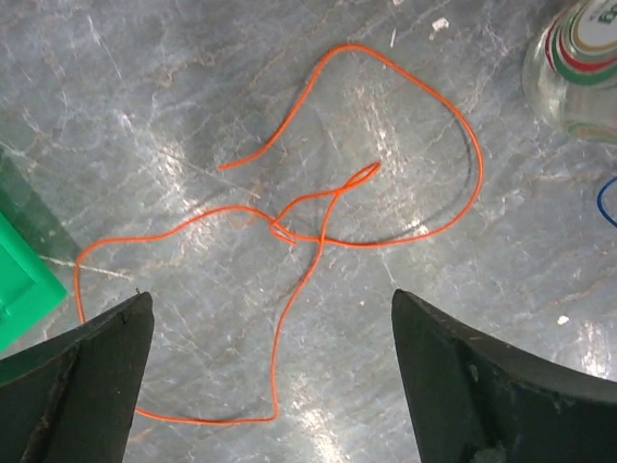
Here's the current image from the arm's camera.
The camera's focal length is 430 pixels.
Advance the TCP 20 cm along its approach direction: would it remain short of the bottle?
no
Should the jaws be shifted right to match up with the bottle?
yes
